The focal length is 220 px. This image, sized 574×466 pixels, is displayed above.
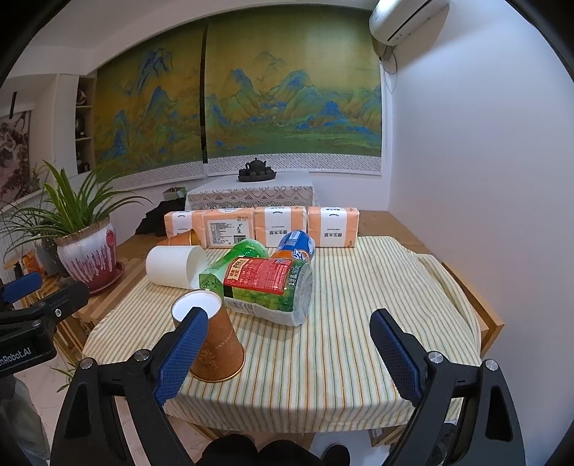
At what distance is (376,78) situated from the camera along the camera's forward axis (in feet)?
4.35

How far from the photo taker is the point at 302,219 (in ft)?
1.55

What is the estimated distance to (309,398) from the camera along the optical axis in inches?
7.29

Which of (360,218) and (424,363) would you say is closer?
(424,363)

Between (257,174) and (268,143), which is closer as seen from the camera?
(257,174)

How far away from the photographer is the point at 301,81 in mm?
1401

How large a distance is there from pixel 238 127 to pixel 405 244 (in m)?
1.53

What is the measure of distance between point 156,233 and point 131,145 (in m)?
1.12

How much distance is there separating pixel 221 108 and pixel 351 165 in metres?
1.19

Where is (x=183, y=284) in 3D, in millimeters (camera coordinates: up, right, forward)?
(-59, -171, 329)

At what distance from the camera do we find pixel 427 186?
1.14 metres

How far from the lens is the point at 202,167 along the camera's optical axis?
1736mm

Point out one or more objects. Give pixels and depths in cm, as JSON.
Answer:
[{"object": "blue-capped bottle", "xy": [295, 244], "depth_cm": 36.7}, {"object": "red-labelled bottle pack", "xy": [272, 283], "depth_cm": 24.7}]

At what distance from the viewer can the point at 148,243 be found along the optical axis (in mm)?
1319

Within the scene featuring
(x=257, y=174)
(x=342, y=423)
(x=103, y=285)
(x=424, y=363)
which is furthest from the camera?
(x=257, y=174)

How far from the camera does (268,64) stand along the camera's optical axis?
1.34 m

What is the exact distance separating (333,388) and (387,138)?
1.91 meters

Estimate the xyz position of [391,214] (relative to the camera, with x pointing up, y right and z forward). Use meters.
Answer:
(0.288, 0.896, 1.744)
